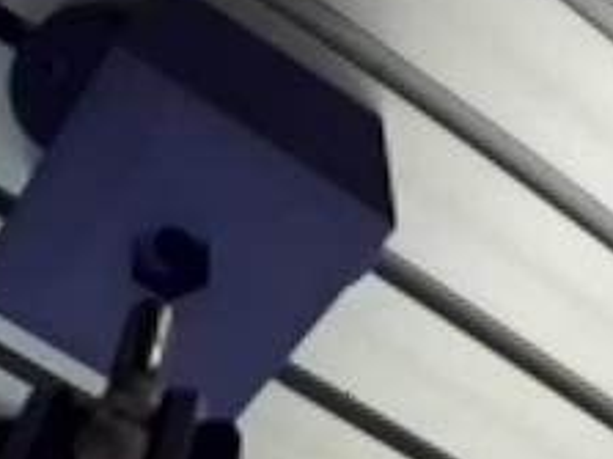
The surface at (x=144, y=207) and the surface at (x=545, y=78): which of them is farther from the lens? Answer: the surface at (x=545, y=78)
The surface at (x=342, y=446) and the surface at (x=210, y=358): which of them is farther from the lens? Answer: the surface at (x=342, y=446)
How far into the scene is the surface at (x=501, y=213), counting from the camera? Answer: approximately 31.0 cm
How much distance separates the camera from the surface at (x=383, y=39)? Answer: approximately 28.8 cm
